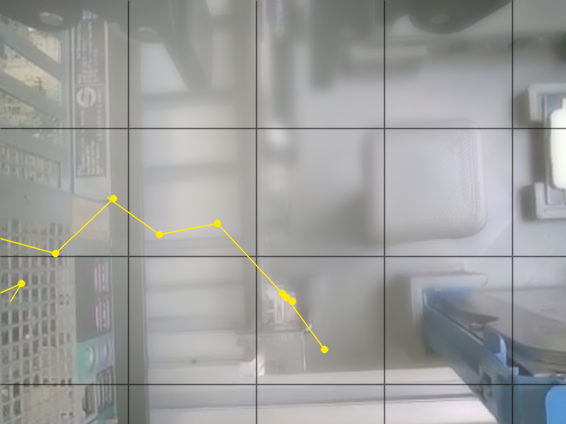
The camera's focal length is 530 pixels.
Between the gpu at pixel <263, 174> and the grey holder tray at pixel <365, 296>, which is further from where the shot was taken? grey holder tray
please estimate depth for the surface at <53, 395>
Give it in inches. 8
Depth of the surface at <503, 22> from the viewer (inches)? 10
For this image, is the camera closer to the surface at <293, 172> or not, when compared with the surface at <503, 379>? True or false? false
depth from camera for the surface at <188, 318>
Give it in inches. 11
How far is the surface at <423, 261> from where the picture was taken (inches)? 10
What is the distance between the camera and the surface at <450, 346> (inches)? 7
